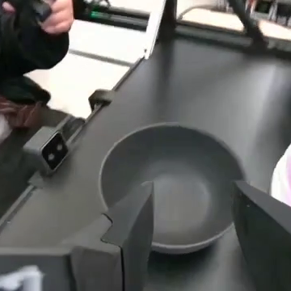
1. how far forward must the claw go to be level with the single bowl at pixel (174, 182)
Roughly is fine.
0.19 m
